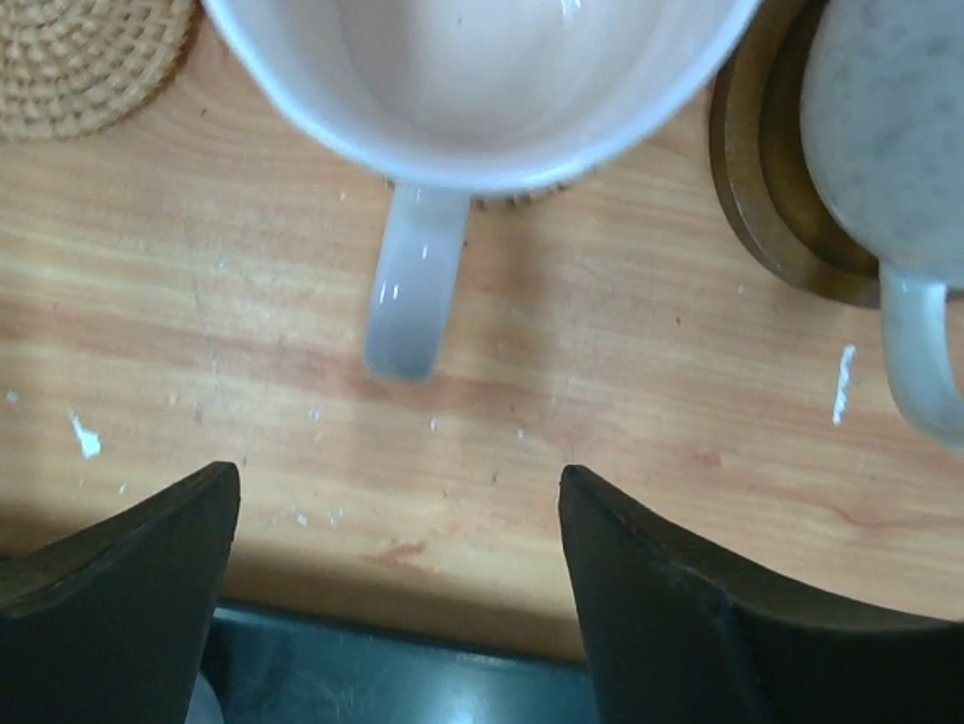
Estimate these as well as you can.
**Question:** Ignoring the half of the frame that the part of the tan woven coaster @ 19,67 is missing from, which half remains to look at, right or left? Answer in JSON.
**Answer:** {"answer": "left"}

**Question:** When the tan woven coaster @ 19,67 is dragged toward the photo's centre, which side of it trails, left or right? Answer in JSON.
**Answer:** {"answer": "left"}

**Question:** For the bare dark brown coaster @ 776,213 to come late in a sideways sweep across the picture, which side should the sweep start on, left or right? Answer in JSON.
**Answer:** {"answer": "left"}

